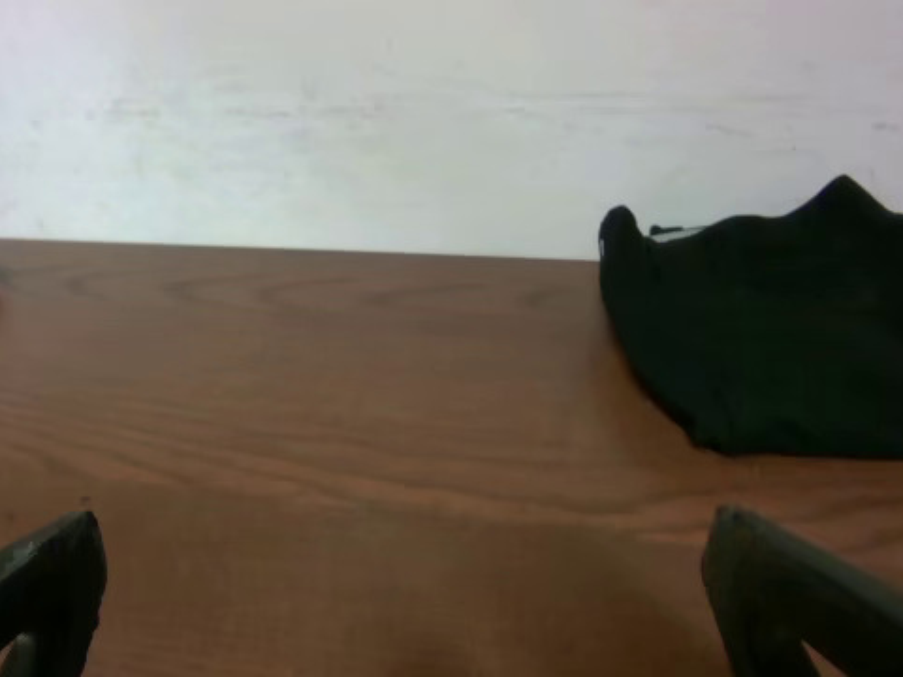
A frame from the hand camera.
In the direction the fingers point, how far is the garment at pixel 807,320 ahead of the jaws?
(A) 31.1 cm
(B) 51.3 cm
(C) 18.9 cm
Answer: (A)
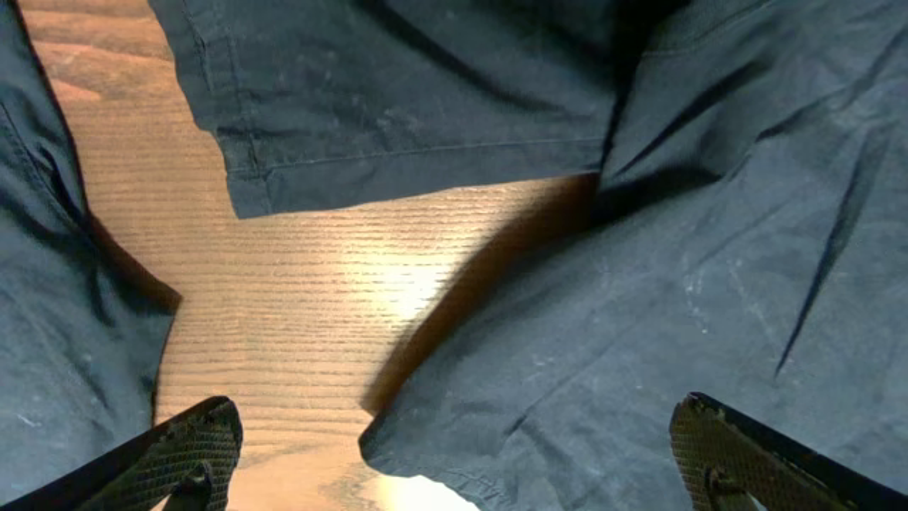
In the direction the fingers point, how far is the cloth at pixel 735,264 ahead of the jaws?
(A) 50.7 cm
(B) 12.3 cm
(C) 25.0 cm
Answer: (B)
